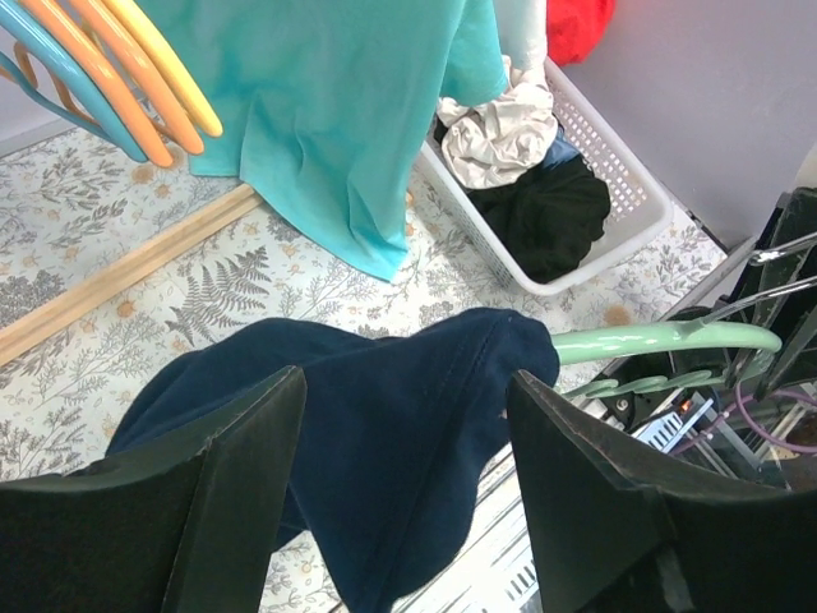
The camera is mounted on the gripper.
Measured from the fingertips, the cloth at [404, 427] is 0.019 meters away.
